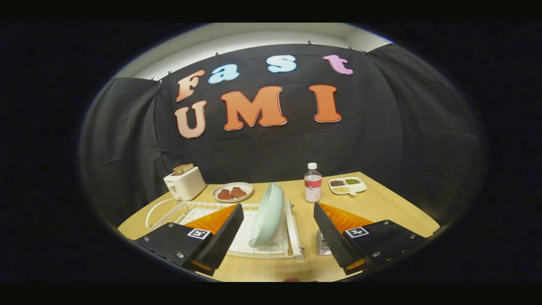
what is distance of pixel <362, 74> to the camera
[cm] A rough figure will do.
Pixel <362, 74> sits about 56 centimeters away.
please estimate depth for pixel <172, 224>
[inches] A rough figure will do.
The camera is 3 inches from pixel <172, 224>.
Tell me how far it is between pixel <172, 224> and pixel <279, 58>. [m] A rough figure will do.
~0.86 meters
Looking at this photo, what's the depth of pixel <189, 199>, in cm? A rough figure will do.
Maybe 54 centimeters.
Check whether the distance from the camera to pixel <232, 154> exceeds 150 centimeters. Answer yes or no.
No.
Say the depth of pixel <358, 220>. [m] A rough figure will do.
0.08 meters from the camera.
